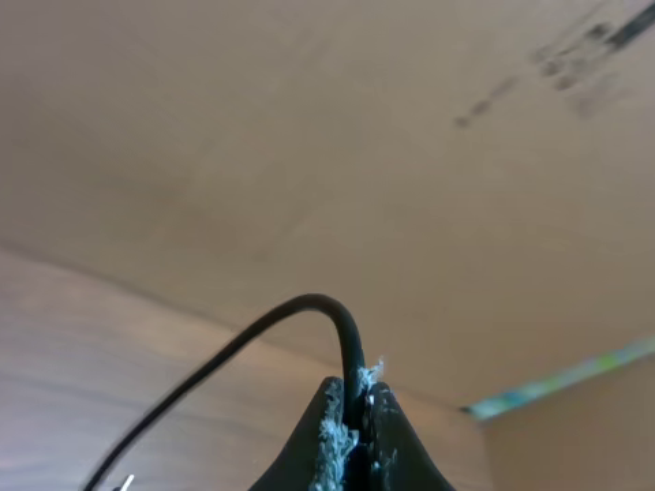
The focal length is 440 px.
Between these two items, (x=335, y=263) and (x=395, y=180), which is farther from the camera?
(x=335, y=263)

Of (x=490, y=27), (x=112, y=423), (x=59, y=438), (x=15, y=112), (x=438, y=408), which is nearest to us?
(x=490, y=27)

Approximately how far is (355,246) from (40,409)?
0.44 m

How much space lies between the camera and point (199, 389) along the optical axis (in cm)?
69.1

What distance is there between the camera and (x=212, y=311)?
75.2cm

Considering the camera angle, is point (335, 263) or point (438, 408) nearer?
point (335, 263)

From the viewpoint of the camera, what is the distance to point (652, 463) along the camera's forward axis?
29.37 inches

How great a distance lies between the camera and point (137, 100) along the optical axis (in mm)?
479

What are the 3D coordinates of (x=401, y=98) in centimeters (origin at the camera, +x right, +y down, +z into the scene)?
(7.9, -15.5, 46.4)

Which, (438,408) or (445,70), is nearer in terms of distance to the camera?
(445,70)

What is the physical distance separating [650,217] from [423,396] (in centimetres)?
61.2

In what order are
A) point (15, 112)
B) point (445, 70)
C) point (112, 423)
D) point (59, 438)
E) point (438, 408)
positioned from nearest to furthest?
1. point (445, 70)
2. point (15, 112)
3. point (59, 438)
4. point (112, 423)
5. point (438, 408)

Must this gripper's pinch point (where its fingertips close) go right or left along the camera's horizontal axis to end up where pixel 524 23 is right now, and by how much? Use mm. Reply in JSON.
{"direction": "right", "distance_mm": 179}

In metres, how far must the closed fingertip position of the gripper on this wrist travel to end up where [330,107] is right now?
0.42

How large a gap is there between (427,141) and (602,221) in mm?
293

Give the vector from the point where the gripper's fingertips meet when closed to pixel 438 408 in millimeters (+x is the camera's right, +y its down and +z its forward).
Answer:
(255, 349, 925)

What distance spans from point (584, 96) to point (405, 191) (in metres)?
0.22

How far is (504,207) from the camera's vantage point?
57.2cm

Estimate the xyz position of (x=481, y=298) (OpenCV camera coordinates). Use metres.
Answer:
(0.255, 0.087, 0.718)

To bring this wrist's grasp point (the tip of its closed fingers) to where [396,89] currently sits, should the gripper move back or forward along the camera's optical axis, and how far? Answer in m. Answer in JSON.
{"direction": "forward", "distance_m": 0.362}

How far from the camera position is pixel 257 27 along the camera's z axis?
41.9cm

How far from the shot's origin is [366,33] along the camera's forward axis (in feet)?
1.37

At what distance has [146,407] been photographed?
24.67 inches

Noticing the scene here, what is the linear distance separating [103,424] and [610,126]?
0.71 metres

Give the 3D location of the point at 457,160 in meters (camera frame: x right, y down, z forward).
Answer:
(0.156, -0.102, 0.519)

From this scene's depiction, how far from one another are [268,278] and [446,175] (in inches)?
12.34

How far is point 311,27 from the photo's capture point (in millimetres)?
416
